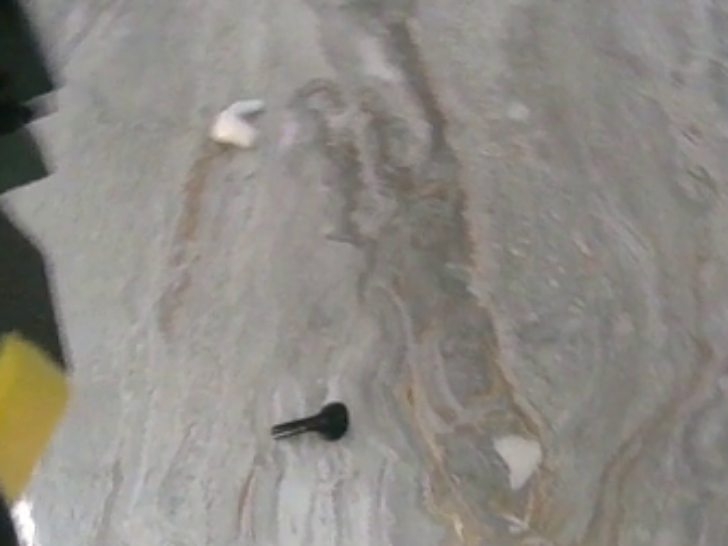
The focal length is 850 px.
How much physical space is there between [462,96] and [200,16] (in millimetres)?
162

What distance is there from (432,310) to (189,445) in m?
0.121

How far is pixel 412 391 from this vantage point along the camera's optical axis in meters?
0.360

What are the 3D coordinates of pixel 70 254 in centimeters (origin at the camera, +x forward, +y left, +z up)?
(41.0, 14.4, 0.9)

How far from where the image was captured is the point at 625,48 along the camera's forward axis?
1.457 feet

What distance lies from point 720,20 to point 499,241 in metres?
0.177

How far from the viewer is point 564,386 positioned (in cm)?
35.5

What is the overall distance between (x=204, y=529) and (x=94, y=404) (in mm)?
79

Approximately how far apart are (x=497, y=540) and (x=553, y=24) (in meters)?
0.273

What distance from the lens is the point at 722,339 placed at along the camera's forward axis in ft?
1.181

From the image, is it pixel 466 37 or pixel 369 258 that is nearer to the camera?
pixel 369 258

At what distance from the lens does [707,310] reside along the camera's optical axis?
367 millimetres

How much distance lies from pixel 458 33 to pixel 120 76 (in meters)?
0.186

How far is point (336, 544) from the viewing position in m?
0.330

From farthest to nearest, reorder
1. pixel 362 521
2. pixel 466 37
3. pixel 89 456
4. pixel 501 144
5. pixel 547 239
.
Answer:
pixel 466 37
pixel 501 144
pixel 547 239
pixel 89 456
pixel 362 521

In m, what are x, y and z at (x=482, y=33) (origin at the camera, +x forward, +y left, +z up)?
(0.459, -0.063, 0.128)

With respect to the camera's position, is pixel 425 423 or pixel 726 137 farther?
pixel 726 137

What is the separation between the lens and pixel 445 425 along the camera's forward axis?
0.351m

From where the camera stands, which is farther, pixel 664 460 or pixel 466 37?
pixel 466 37

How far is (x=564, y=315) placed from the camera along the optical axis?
0.372 m

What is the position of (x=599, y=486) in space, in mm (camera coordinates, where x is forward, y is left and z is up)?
(333, -92, -84)

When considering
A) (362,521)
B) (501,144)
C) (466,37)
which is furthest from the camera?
(466,37)

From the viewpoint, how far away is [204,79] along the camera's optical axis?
46.0cm
